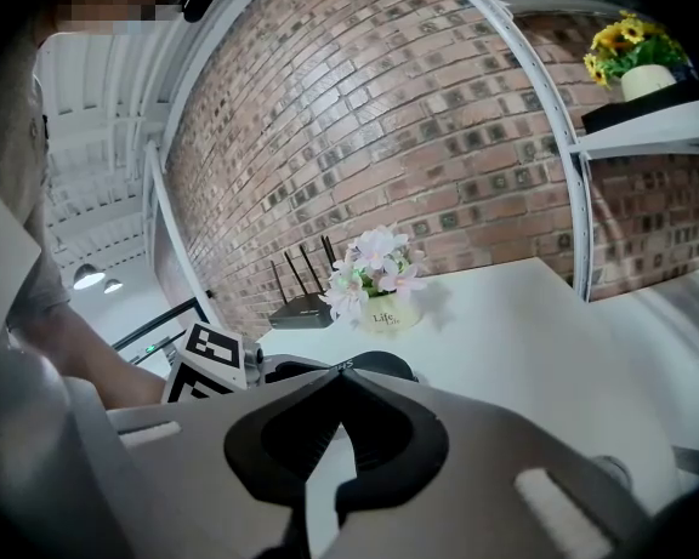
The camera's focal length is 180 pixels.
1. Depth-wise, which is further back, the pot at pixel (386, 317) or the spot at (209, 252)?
The spot at (209, 252)
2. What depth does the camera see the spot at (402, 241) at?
30.0cm
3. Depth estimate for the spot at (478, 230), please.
42.1cm
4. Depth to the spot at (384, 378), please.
9.2cm
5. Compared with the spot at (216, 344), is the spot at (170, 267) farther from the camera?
Yes
